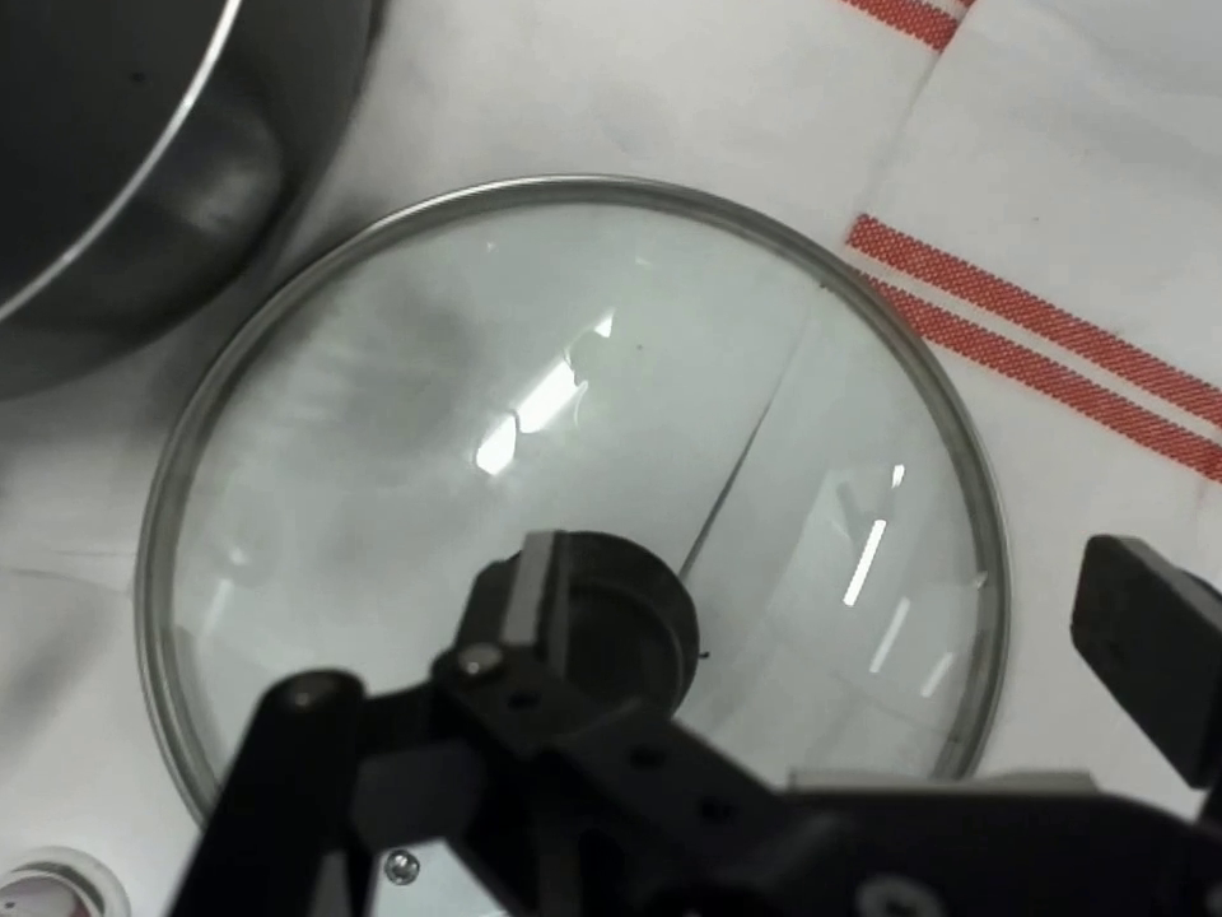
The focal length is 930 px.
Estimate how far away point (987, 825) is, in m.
0.092
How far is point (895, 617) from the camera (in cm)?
28.1
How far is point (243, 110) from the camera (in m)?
0.186
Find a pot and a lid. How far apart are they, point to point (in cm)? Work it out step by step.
Pot: pixel (84, 144), depth: about 26.2 cm
Lid: pixel (575, 354), depth: about 27.1 cm
Offset across the image: about 14.9 cm
Depth offset = 27.1 - 26.2 = 0.9 cm
Distance = sqrt(offset across the image^2 + depth offset^2) = sqrt(14.9^2 + 0.9^2) = 14.9 cm
